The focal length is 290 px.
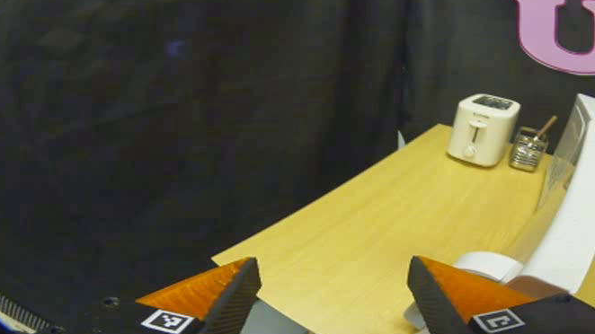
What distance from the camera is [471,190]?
0.47m

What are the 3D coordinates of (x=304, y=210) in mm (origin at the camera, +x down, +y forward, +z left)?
(81, 464, -10)

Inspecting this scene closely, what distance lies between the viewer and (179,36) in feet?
1.42

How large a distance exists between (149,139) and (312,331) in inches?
17.46

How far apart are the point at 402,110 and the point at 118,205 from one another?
2.754 feet

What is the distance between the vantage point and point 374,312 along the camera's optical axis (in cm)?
28.4

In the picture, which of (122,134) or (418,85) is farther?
(418,85)

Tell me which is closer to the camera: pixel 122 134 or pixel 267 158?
pixel 122 134

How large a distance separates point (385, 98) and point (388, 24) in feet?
0.81

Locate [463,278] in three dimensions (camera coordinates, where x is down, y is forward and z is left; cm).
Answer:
(5.8, 10.3, -7.1)

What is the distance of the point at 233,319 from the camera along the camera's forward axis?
10.0 centimetres

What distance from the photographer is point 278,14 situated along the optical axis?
1.672 ft

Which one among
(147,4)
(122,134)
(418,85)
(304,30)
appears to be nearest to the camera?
(147,4)

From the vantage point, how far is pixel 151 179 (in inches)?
20.27

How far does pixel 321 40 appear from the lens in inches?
23.08

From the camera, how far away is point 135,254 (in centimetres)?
54.8

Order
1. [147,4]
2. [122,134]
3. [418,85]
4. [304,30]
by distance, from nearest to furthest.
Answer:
[147,4]
[122,134]
[304,30]
[418,85]

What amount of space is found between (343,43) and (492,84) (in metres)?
0.42

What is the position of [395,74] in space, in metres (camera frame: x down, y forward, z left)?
(-0.306, 0.754, -0.276)

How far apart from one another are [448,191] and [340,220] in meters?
0.22

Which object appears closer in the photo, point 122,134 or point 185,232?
point 122,134

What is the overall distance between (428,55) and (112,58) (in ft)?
2.50

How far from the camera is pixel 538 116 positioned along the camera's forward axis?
53.7 centimetres
